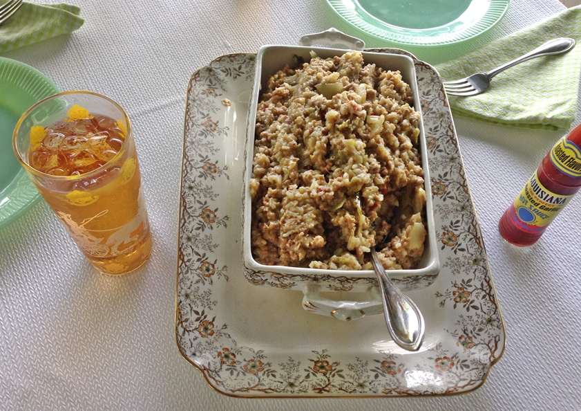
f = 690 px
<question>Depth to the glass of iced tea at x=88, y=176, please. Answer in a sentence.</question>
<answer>The glass of iced tea at x=88, y=176 is at a depth of 21.1 inches.</answer>
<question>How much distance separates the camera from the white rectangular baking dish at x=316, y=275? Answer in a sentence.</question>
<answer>From where the picture was taken, the white rectangular baking dish at x=316, y=275 is about 22.0 inches away.</answer>
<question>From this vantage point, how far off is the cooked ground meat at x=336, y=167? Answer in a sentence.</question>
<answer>The cooked ground meat at x=336, y=167 lies at roughly 24.4 inches from the camera.</answer>
